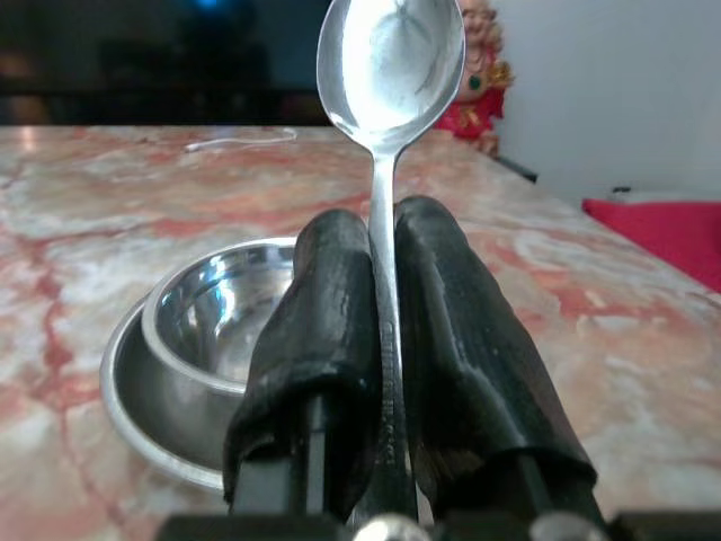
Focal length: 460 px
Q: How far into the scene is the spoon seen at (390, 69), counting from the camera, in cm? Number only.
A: 12.9
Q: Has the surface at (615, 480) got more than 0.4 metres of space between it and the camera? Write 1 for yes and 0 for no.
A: 0
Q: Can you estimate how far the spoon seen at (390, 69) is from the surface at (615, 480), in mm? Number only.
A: 205
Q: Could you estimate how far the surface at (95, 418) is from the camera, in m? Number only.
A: 0.222
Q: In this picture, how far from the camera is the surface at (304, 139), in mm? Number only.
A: 796
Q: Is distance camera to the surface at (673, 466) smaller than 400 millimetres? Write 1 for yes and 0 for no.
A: 1
